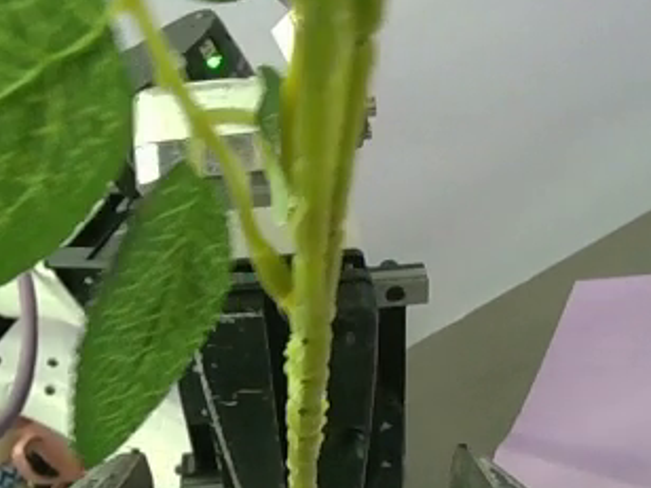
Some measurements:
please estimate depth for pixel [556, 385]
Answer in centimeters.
68.0 cm
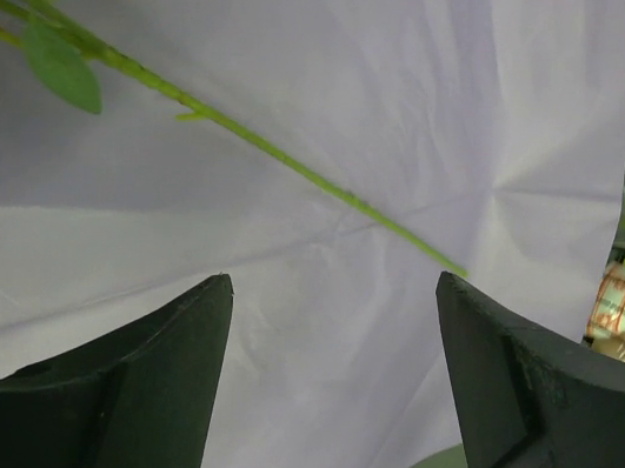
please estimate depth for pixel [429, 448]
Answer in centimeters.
48.7 cm
